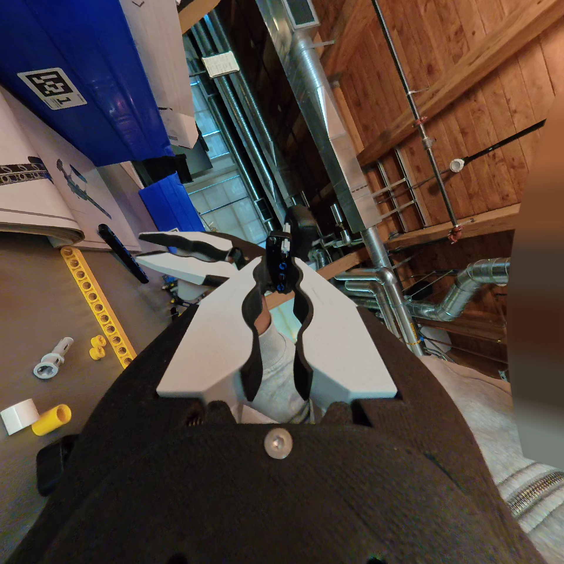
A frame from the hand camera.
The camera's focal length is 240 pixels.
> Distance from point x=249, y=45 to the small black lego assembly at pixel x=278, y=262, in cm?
585.7cm or so.
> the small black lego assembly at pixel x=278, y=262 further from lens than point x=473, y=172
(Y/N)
N
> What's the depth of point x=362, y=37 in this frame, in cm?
273.9cm.
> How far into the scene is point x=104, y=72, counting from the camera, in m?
The depth is 0.198m.
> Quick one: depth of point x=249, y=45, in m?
Around 4.204m.
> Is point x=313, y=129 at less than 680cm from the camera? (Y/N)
Y
